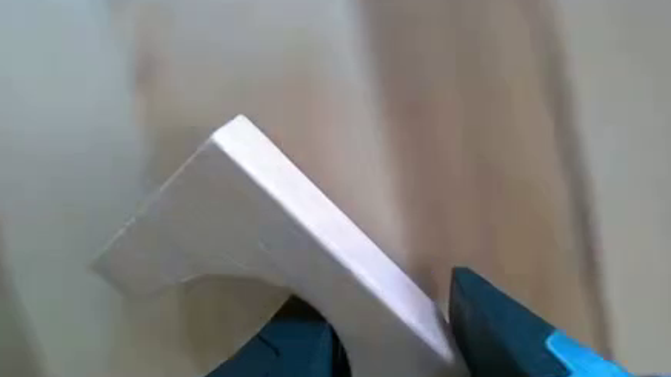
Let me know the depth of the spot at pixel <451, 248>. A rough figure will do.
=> 115 millimetres
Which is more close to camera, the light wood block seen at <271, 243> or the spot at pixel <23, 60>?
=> The light wood block seen at <271, 243>
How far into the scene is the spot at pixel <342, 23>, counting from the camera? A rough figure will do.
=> 108 millimetres
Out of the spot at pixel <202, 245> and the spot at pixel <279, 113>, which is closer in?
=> The spot at pixel <202, 245>
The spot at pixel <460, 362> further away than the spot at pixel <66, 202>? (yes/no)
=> No
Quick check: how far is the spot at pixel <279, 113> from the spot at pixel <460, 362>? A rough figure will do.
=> 62 millimetres
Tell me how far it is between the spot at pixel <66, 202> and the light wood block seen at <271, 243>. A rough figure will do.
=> 54 millimetres
